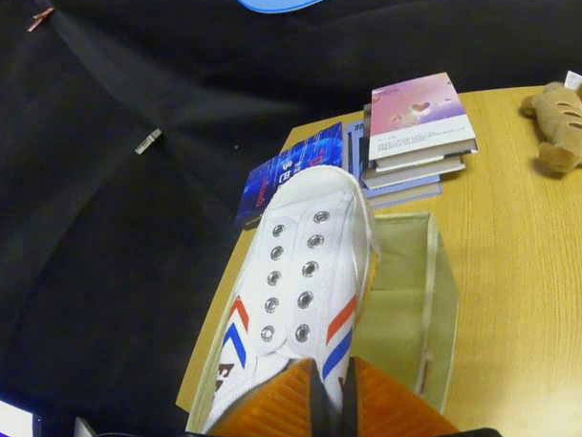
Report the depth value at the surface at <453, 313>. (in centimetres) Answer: 30.2 cm
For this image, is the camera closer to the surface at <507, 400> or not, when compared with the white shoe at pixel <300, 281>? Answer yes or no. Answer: no
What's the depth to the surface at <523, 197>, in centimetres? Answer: 37.1 cm
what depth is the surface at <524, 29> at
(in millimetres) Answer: 415 mm
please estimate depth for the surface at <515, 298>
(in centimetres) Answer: 29.5 cm
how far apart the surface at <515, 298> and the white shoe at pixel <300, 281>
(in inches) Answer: 12.1 in
